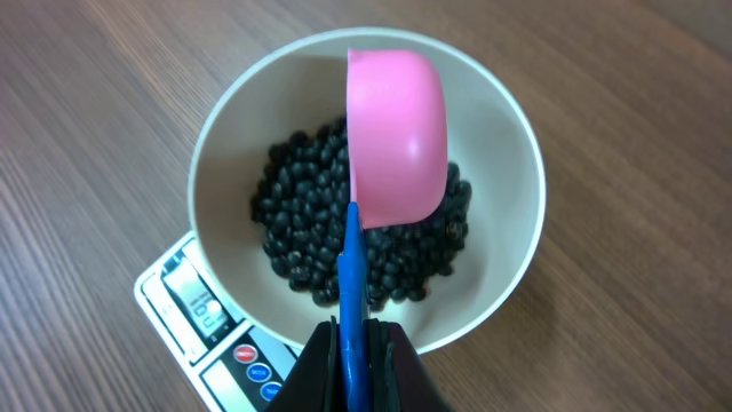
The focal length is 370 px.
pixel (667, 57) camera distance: 12.3 inches.
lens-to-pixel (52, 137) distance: 12.1 inches.
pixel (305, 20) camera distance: 13.3 inches.
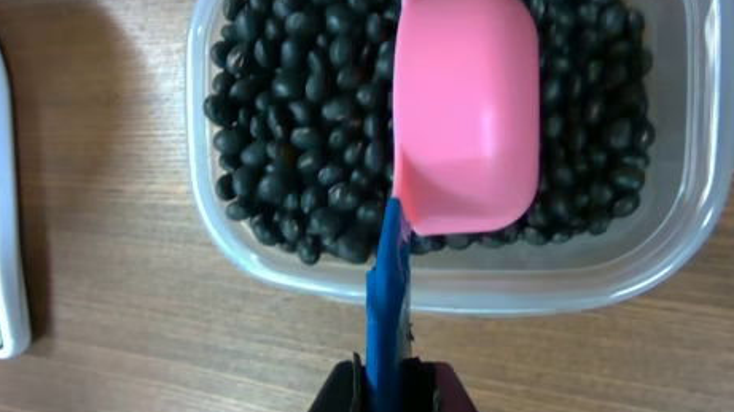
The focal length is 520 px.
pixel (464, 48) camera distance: 4.8 inches.
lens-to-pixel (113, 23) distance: 10.9 inches.
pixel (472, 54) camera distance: 4.8 inches.
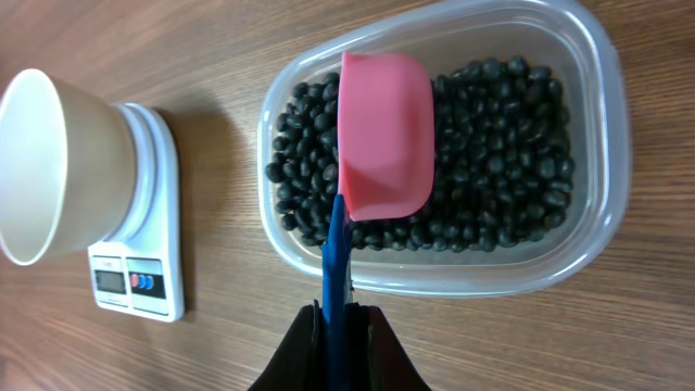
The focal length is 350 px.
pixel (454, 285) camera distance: 5.6 inches.
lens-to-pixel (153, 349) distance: 14.6 inches.
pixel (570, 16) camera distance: 4.7 inches.
